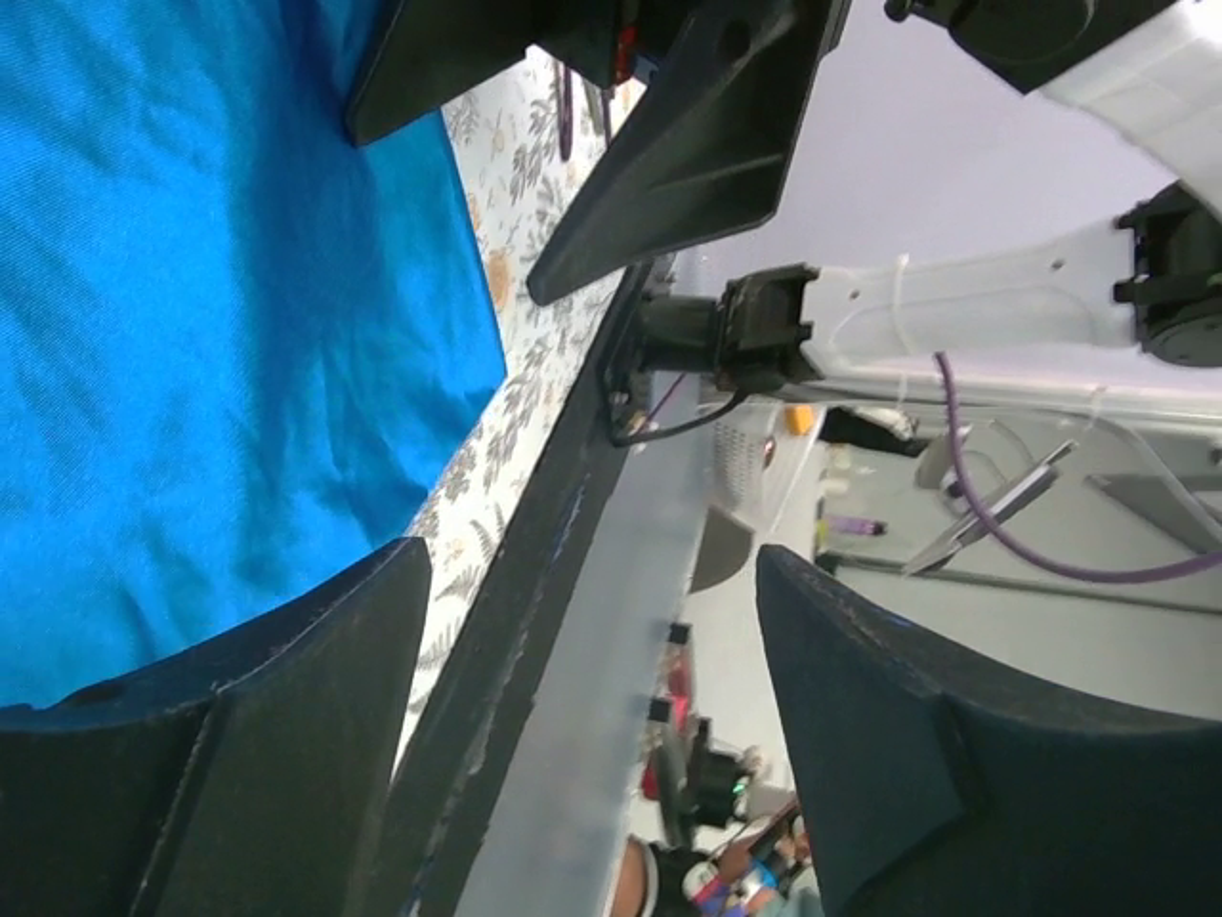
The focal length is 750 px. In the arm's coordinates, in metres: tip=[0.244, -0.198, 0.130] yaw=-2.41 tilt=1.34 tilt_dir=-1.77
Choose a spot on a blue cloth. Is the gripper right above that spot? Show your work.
Blue cloth: at (252, 344)
Where the gripper would land: (153, 505)
Error right in the image ≈ 0.038 m
Error up in the image ≈ 0.035 m
Image right, in the arm's axes = (cos(yaw), sin(yaw)) = (cos(-2.41), sin(-2.41)) = (-0.744, -0.668)
Image up, in the arm's axes = (-sin(yaw), cos(yaw)) = (0.668, -0.744)
Move = error right * image right + error up * image up = 0.038 * (-0.744, -0.668) + 0.035 * (0.668, -0.744) = (-0.005, -0.051) m
Target = tip + move = (0.244, -0.198) + (-0.005, -0.051) = (0.239, -0.249) m
Distance to move = sqrt((-0.005)^2 + (-0.051)^2) = 0.051 m
Lined up (within 0.02 m)? 0.051 >= 0.02, so no
